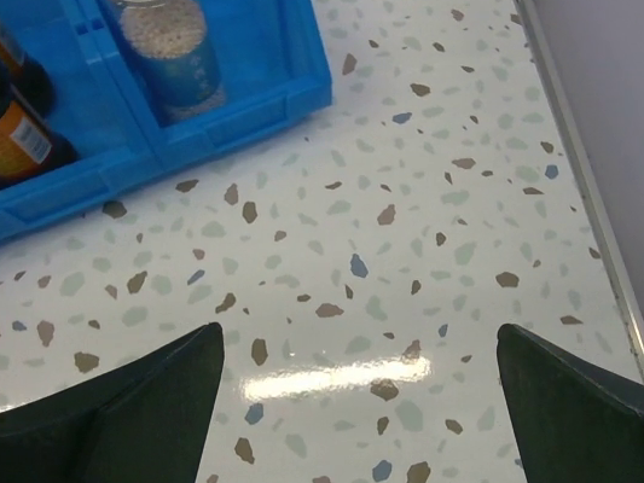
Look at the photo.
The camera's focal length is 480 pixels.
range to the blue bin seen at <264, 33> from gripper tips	42.0cm.
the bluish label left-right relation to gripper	Left.
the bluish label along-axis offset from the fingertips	26.3cm.
